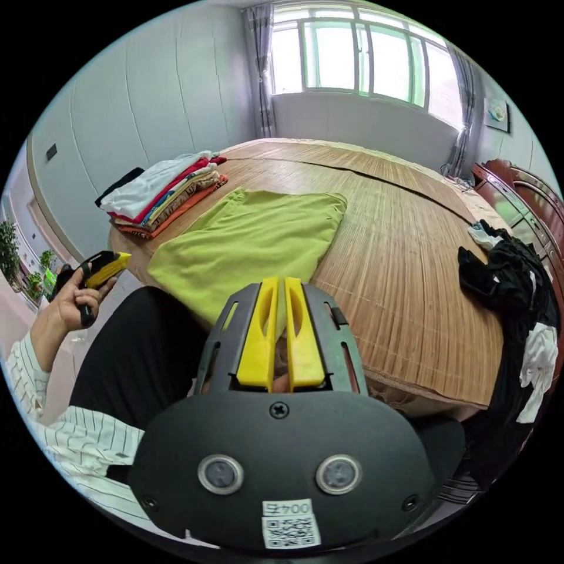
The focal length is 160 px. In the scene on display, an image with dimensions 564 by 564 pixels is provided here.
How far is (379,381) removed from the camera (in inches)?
6.33

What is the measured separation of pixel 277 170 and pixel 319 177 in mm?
186

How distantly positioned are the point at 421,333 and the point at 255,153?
1.096 m

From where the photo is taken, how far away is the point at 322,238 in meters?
0.290

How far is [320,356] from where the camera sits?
6.8 centimetres

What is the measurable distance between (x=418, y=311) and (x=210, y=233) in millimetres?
412

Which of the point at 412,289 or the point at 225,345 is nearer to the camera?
the point at 225,345

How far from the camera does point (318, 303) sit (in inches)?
3.70

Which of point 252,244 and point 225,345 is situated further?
point 252,244

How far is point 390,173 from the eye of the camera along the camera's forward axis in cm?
56.2

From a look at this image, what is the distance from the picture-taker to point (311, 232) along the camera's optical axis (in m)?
0.297

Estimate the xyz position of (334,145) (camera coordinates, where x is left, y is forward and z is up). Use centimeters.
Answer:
(-36.2, 89.0, 102.2)

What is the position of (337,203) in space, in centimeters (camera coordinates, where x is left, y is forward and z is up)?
(-12.3, 34.0, 19.4)

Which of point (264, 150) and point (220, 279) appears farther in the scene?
point (264, 150)

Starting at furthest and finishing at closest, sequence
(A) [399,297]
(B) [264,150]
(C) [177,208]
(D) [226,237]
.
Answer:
(B) [264,150] > (C) [177,208] > (D) [226,237] > (A) [399,297]

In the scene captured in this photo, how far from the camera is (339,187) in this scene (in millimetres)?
447

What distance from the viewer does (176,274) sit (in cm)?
26.3

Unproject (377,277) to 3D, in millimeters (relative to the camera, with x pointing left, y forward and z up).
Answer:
(-157, 250, 17)

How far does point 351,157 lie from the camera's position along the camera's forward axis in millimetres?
682

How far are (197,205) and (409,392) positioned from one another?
2.155 ft

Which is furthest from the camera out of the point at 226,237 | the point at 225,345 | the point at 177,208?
the point at 177,208

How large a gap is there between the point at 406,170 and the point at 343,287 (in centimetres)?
97.4

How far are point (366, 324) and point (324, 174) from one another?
1.866 feet
